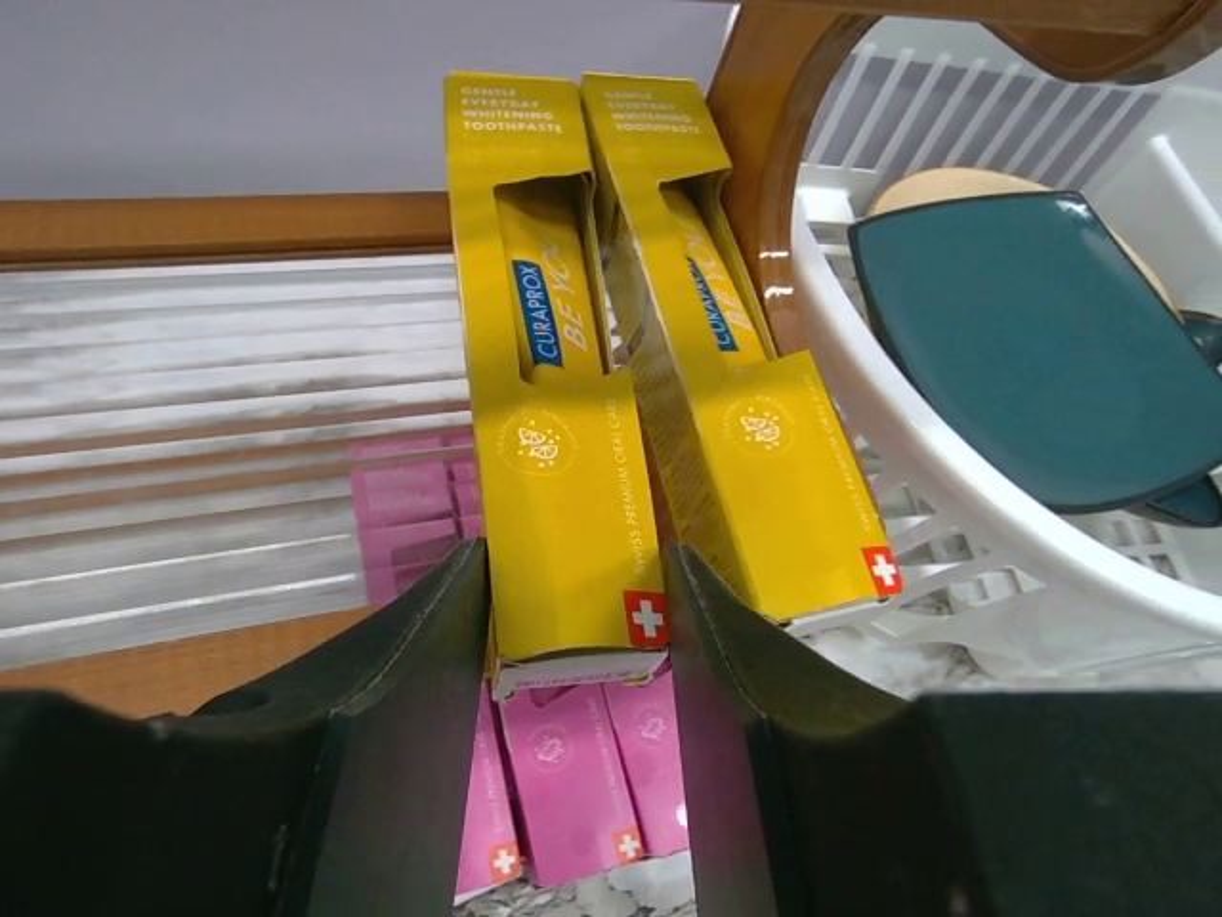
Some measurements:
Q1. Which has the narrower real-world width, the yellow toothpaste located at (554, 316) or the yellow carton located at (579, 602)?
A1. yellow toothpaste

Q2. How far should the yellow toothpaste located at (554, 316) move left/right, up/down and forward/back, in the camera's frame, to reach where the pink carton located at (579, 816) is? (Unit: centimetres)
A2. right 0.2 / down 15.1 / forward 7.7

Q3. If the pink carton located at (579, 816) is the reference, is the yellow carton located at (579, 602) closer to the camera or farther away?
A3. closer

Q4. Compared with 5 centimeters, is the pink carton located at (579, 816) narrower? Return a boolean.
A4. True

